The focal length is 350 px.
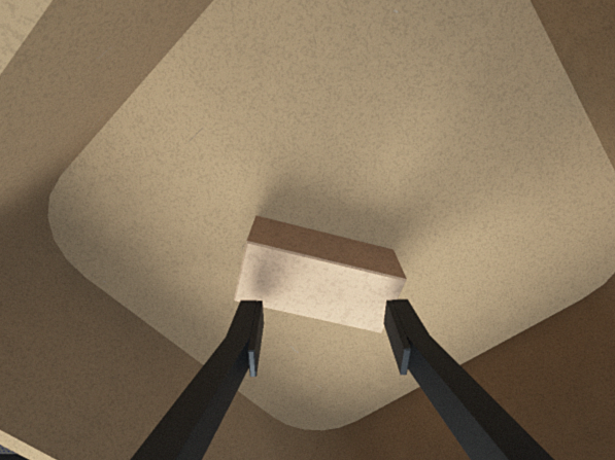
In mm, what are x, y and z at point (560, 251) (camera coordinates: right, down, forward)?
(129, 11, 177)

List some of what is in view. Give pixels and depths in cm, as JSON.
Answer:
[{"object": "bin", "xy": [328, 140], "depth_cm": 15.4}, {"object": "box", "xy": [318, 275], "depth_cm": 15.0}]

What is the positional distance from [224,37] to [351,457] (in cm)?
23.9

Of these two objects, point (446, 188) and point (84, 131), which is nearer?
point (84, 131)

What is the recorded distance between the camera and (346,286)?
153 millimetres

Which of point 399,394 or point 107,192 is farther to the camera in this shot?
point 399,394

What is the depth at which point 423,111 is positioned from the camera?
0.149 metres

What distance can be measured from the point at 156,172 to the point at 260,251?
2.50 inches

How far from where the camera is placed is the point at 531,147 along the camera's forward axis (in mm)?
155

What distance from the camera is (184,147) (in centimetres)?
15.6

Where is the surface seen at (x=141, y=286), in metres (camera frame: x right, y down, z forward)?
(-0.090, 0.031, 0.188)

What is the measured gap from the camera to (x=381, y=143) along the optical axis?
0.507 feet

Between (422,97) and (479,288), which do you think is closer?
(422,97)

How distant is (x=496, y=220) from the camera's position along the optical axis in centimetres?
17.0

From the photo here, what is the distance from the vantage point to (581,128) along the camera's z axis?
0.151 meters

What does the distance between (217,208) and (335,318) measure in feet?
0.252

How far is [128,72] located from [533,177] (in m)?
0.175

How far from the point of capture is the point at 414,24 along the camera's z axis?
0.443 ft
